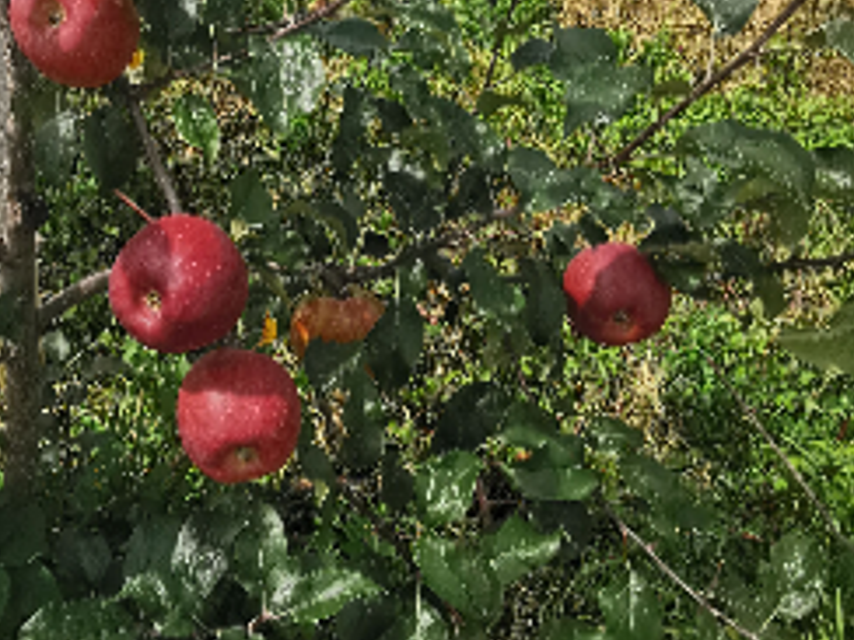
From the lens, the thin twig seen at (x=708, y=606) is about 845 mm away.
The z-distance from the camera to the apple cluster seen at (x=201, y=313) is 722 mm.
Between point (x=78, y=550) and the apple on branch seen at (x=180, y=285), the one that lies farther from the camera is point (x=78, y=550).
